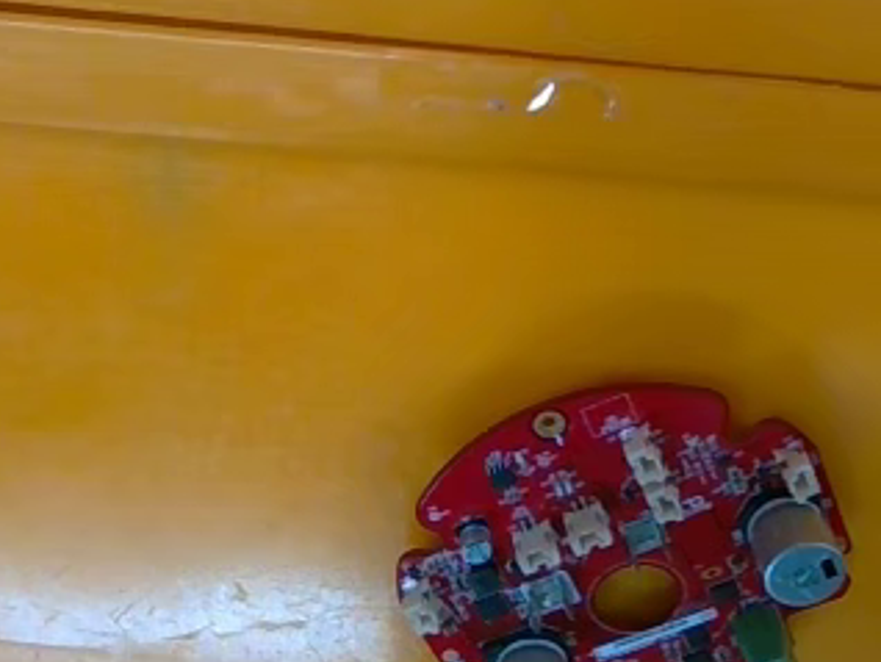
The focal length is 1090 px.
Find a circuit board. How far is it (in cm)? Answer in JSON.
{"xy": [530, 524], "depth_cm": 22.0}
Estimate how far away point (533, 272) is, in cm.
21.6
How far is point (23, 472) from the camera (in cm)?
23.5
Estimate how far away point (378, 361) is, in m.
0.224
